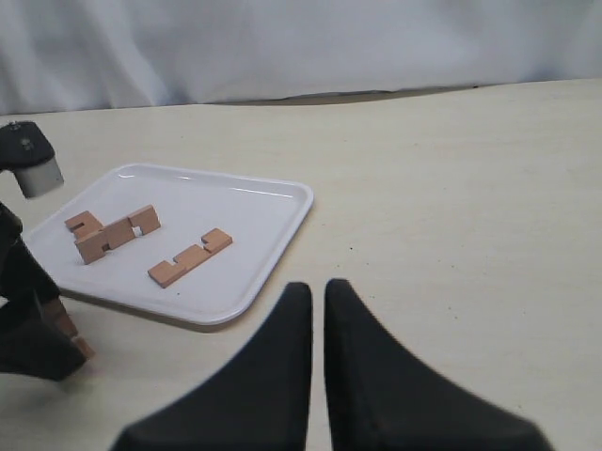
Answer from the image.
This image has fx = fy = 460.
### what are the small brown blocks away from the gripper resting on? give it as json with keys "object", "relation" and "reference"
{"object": "small brown blocks", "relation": "on", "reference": "white tray"}

### Which lies at a shorter distance from the camera: the point at column 92, row 375 or the point at column 76, row 229?
the point at column 92, row 375

### 200 mm: is the spot seen at column 189, row 258 farther than that from the camera? (yes/no)
yes

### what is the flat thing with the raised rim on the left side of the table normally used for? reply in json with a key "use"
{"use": "holding or carrying things"}

### What depth does the camera see the point at column 152, row 286 at? No need to be exact.
389 mm

### Where along the depth axis is the point at column 98, row 339, counting from the camera? No need to be exact.
347 mm

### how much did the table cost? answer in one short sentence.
i can't tell what the table cost from a photo.

